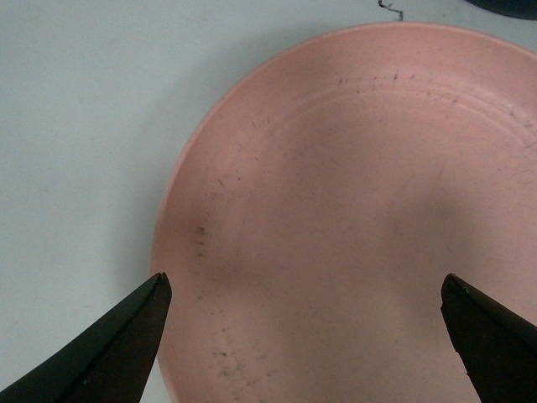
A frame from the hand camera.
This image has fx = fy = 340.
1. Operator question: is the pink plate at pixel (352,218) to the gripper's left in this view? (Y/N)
N
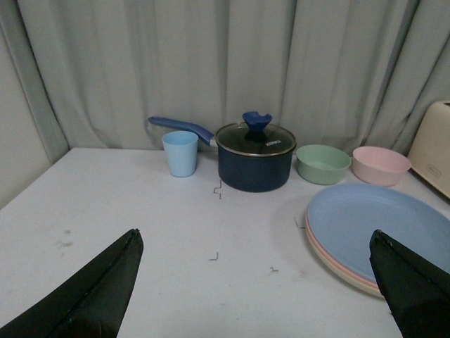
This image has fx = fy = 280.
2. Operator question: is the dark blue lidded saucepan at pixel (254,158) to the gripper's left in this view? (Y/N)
N
